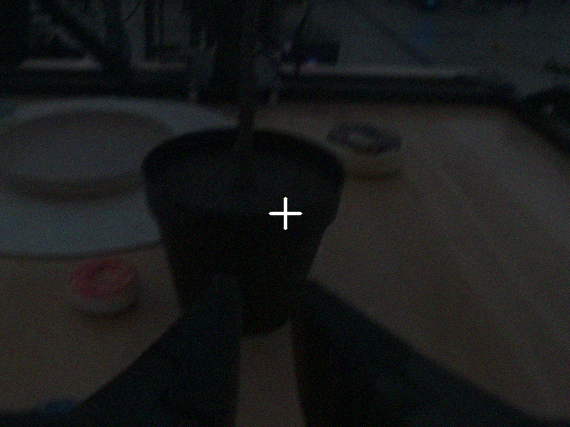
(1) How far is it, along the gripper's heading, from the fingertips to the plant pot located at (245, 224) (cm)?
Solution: The along-axis distance from the fingertips to the plant pot located at (245, 224) works out to 16.6 cm.
